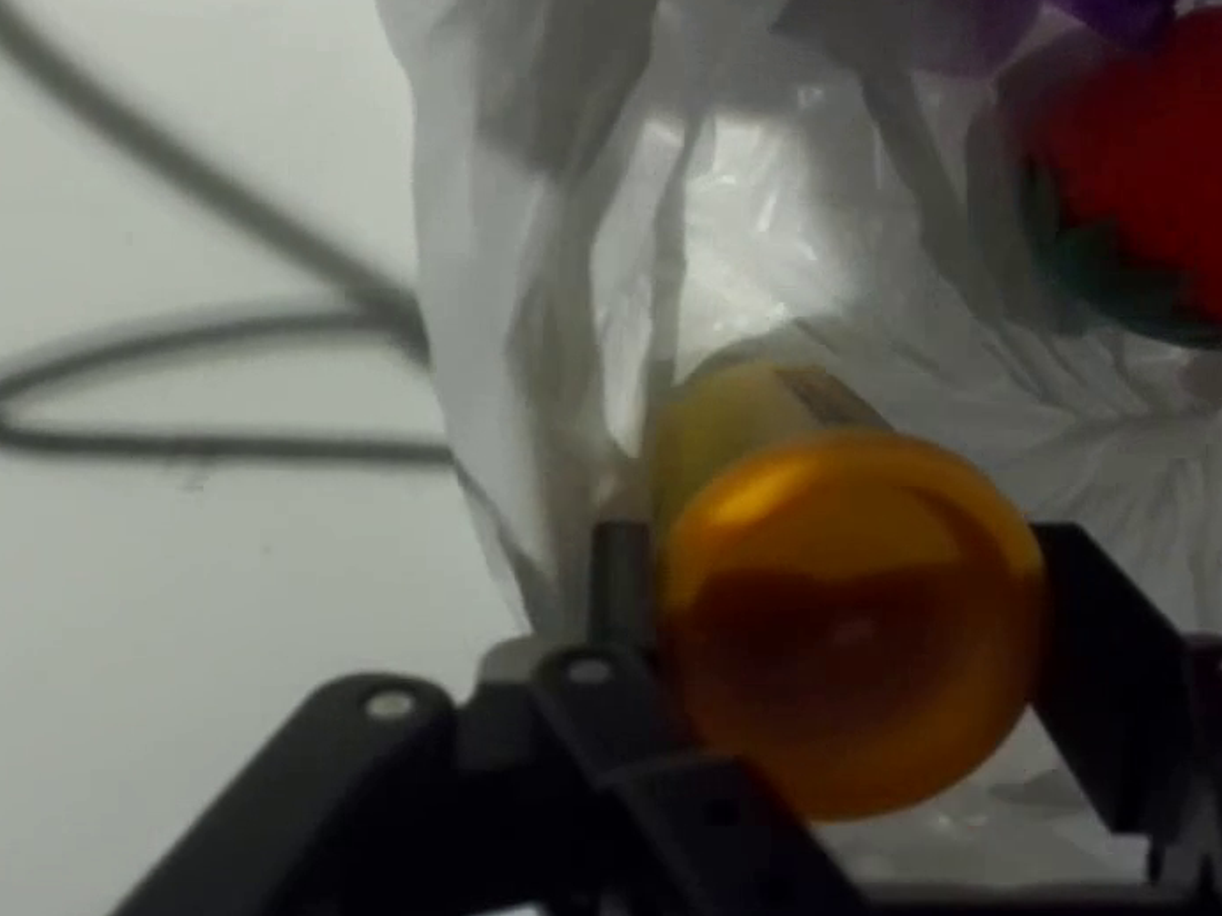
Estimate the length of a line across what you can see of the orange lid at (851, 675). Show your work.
Real span ~ 4.8 cm
Edge pixels: (851, 430), (851, 817)
Apparent span = 817 - 430 = 387 px
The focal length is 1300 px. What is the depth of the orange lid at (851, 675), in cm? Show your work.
Depth = focal length * real span / apparent span = 1300 * 4.8 / 387 = 16.1 cm
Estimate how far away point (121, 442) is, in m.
0.222
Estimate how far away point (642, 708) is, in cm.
11.8
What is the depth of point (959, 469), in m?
0.151
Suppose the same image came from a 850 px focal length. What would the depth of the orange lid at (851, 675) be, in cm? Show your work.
Depth = focal length * real span / apparent span = 850 * 4.8 / 387 = 10.5 cm
